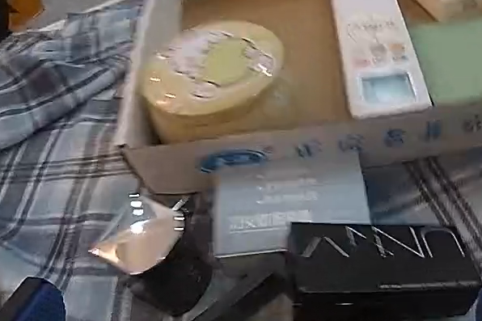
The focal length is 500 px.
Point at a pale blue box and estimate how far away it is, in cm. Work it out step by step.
Location: (289, 200)
Edges: (213, 223), (367, 202)
Span in pixels = √((367 - 213)² + (223 - 202)²) = 155 px
Physical span ≈ 6.3 cm
Depth = focal length × physical span / span in pixels = 500 × 6.3 / 155 = 20.3 cm
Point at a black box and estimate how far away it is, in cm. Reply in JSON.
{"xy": [382, 272], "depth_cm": 16.1}
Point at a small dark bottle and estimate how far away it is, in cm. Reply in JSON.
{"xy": [175, 284], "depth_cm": 18.6}
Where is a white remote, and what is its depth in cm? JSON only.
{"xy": [376, 44], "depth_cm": 26.5}
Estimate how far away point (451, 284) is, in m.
0.158
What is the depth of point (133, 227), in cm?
18.5
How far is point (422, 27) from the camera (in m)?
0.288
